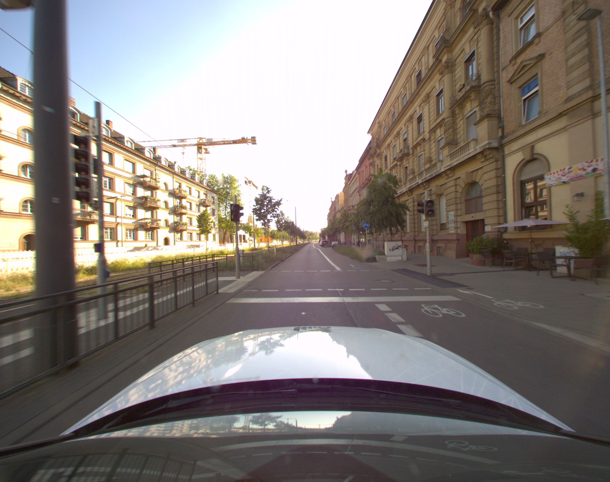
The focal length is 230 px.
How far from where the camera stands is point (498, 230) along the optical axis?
40.3 feet

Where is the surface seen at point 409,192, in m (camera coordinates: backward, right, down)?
(-22.62, 9.90, -4.62)

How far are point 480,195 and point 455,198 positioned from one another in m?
1.82

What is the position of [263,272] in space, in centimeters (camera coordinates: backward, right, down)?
(-1166, -233, 166)

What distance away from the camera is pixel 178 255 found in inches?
966

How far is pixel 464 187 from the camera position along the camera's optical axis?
598 inches

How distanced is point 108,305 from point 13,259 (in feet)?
53.3

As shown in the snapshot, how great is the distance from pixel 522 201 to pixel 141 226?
138ft

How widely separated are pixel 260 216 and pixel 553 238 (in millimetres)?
17102

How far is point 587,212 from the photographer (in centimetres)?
822

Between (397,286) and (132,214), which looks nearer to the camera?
(397,286)

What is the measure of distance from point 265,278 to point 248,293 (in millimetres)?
2773

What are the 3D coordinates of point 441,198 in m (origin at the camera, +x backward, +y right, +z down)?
(-18.48, 10.68, -3.32)

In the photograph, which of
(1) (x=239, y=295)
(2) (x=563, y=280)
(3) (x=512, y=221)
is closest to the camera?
(1) (x=239, y=295)

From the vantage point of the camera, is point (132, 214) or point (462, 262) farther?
point (132, 214)

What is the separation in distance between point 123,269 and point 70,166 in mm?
15653

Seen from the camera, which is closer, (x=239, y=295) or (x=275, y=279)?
(x=239, y=295)

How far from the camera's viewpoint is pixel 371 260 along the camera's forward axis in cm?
1690

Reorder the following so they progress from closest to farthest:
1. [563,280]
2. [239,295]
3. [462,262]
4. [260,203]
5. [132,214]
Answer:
[239,295]
[563,280]
[462,262]
[260,203]
[132,214]

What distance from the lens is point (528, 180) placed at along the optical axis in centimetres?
1084

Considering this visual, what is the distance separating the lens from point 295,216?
54.3 meters

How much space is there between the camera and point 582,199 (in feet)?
27.7

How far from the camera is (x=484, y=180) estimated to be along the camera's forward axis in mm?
13189
